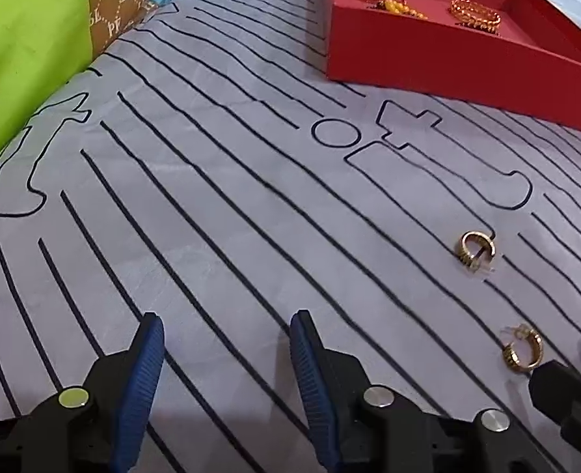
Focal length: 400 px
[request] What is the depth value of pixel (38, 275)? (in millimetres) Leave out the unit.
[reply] 132
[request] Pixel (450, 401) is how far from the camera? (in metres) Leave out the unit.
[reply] 0.123
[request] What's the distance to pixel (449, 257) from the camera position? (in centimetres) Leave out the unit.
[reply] 15.8
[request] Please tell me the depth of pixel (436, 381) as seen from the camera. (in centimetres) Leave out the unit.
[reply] 12.7
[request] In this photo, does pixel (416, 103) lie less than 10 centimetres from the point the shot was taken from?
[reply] No
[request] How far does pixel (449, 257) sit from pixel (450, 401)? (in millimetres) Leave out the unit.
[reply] 60
